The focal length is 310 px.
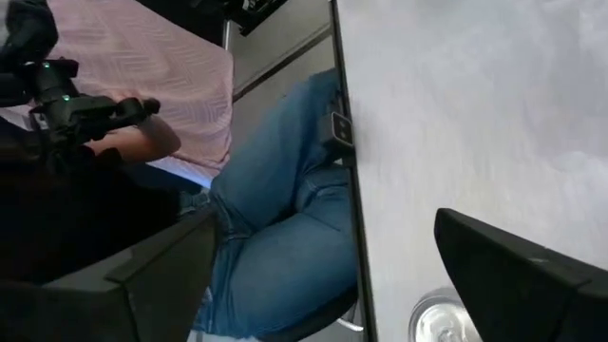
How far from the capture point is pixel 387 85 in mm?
439

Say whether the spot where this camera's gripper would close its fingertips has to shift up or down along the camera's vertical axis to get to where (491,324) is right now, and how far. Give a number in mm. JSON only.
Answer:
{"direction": "down", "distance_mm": 21}

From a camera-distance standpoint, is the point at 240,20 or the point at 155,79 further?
the point at 155,79

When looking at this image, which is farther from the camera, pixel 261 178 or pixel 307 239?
pixel 261 178

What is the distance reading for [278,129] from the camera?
0.572 m

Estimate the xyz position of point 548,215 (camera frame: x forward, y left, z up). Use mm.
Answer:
(273, -221, -39)

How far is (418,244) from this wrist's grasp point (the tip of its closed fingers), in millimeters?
272

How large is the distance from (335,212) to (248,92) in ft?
7.086

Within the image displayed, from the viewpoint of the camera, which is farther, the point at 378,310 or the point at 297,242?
the point at 297,242

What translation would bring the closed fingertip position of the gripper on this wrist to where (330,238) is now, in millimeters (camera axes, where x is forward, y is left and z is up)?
(368, -32, -86)

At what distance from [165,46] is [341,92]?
7.081ft

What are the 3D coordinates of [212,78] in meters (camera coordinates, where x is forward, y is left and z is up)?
(2.485, 0.728, 0.752)

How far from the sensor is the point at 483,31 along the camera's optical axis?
36.4cm

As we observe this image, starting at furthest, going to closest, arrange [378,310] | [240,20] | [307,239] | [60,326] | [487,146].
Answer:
[240,20] > [307,239] > [378,310] > [487,146] > [60,326]

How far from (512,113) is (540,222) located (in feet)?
0.375

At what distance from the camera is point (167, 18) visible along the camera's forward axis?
7.584 ft

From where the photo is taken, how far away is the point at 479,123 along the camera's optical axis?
1.106 feet

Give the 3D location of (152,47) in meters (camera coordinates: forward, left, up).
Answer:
(2.129, 1.044, 0.866)

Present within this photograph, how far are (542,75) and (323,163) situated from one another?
1.035ft

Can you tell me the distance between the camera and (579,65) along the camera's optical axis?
0.289 m

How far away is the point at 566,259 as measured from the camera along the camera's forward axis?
66 millimetres

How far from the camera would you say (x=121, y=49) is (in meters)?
1.950

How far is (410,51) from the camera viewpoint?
0.427 meters

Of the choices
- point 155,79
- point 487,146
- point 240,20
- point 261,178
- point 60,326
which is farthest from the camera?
point 155,79

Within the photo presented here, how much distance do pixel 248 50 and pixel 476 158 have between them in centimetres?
264.0

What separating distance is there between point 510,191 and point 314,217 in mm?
290

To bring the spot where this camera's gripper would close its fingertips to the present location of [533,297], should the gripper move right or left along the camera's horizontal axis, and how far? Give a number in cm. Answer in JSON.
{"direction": "right", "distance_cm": 3.9}
